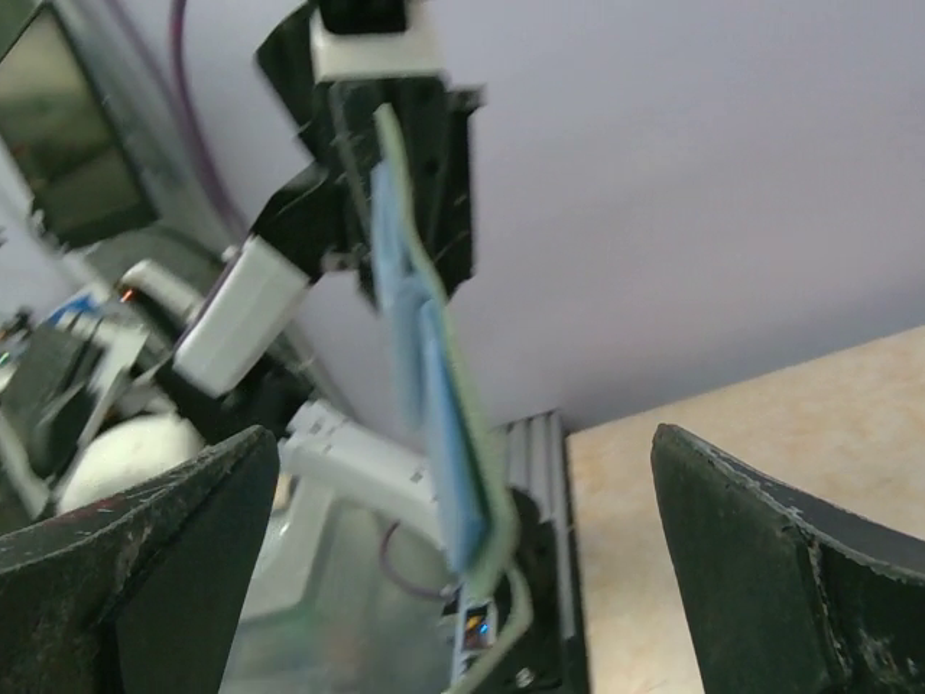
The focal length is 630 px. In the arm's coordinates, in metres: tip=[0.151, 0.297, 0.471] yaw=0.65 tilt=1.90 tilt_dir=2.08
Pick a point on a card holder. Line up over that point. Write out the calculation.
Card holder: at (440, 391)
Where the gripper would land: below the picture
Error right in the picture ≈ -0.013 m
Error up in the picture ≈ 0.041 m
Picture right, in the arm's axes = (cos(yaw), sin(yaw)) = (cos(0.65), sin(0.65)) = (0.796, 0.605)
Picture up, in the arm's axes = (-sin(yaw), cos(yaw)) = (-0.605, 0.796)
Move = error right * picture right + error up * picture up = -0.013 * (0.796, 0.605) + 0.041 * (-0.605, 0.796) = (-0.035, 0.025) m
New position = tip + move = (0.151, 0.297) + (-0.035, 0.025) = (0.116, 0.322) m
Distance to move = sqrt((-0.035)^2 + 0.025^2) = 0.043 m
Lined up already (within 0.02 m)? 0.043 >= 0.02, so no
